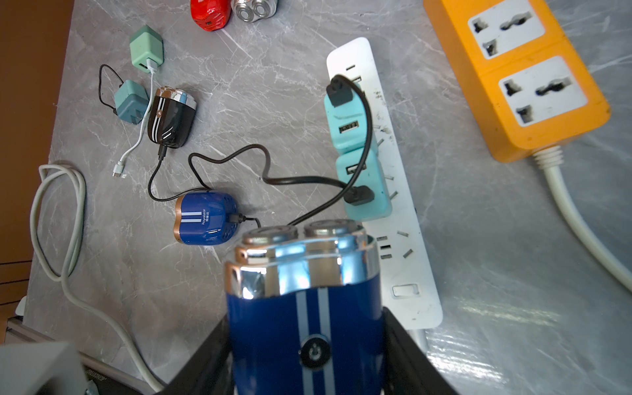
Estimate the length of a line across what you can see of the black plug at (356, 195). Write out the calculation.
True size ≈ 1.7 cm
Edge pixels: (343, 197), (374, 193)
Size in the image = √((374 - 343)² + (197 - 193)²) = 31 px
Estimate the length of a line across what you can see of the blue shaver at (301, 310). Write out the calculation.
True size ≈ 5.1 cm
Edge pixels: (227, 316), (380, 305)
Size in the image = √((380 - 227)² + (316 - 305)²) = 153 px
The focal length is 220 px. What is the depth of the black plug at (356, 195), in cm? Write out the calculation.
Distance = focal length × true size / size in the image = 220 × 1.7 / 31 = 12.1 cm
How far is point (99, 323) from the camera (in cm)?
32.8
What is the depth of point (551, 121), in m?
0.135
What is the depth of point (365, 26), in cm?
22.3
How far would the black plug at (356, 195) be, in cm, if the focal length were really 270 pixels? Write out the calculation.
Distance = focal length × true size / size in the image = 270 × 1.7 / 31 = 14.8 cm
